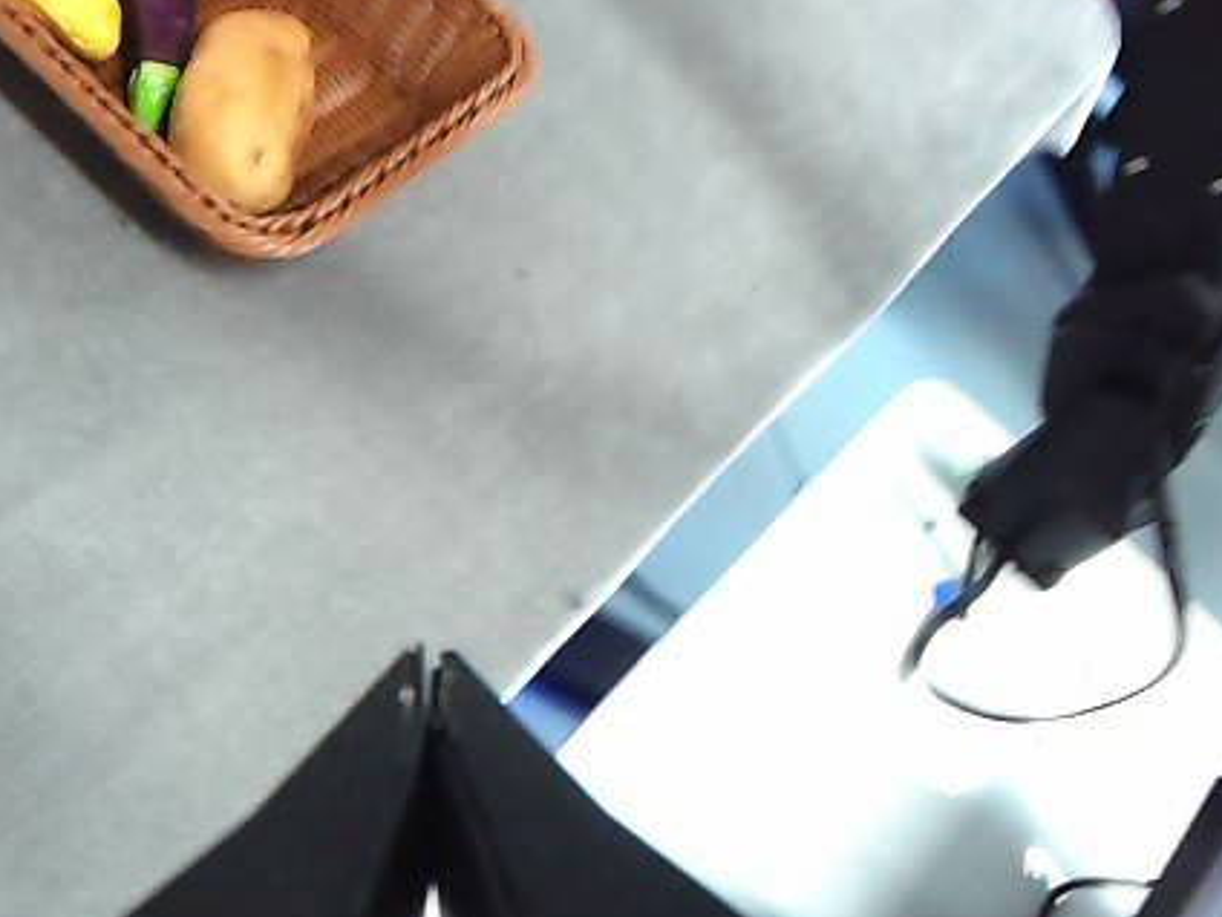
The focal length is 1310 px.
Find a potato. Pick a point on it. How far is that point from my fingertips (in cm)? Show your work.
Where the fingertips would meet: pixel (427, 695), depth ~ 13.3 cm
Potato: pixel (249, 82), depth ~ 54.6 cm
Forward = object depth - fingertip depth = 54.6 - 13.3 = 41.3 cm
Right of the fingertips ~ -7.4 cm
Down from the fingertips ~ -17.3 cm
Distance = sqrt(forward**2 + right**2 + down**2) = sqrt(41.3**2 + (-7.4)**2 + (-17.3)**2) = 45.4 cm
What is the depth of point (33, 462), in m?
0.499
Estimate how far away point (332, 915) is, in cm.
8.2
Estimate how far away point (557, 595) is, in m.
0.540
